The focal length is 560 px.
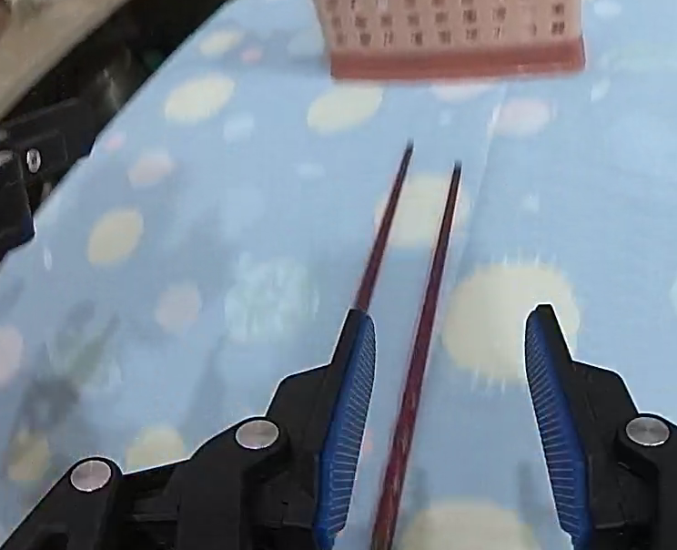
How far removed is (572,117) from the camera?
0.307m

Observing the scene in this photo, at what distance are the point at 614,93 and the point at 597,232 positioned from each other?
118 mm

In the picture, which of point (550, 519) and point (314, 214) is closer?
point (550, 519)

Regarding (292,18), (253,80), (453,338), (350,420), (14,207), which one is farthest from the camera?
(292,18)

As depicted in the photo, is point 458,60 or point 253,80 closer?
point 458,60

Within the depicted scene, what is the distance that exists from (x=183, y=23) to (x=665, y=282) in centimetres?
79.1

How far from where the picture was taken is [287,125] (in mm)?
380

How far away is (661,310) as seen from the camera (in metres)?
0.221

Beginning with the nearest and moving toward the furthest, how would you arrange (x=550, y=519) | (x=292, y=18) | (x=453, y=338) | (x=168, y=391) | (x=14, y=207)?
(x=14, y=207) → (x=550, y=519) → (x=453, y=338) → (x=168, y=391) → (x=292, y=18)

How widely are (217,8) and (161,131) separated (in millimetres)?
477

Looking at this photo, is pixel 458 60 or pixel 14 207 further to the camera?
pixel 458 60

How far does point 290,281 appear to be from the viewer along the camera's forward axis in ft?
0.965

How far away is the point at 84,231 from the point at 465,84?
0.283 metres

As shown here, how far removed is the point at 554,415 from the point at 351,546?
0.148 meters

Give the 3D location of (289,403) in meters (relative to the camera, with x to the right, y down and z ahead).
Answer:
(-0.009, 0.022, 0.095)

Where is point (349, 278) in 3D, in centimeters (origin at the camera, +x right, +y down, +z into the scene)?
(0.6, 0.2, 28.5)

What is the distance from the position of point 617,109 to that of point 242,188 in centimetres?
23.9

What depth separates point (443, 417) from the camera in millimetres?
227

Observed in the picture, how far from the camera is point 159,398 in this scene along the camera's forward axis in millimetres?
273

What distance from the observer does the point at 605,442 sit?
0.076 meters

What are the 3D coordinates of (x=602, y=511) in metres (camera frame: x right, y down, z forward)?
(0.033, 0.033, 0.065)

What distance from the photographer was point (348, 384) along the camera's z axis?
0.099 meters

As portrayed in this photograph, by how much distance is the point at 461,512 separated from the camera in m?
0.201
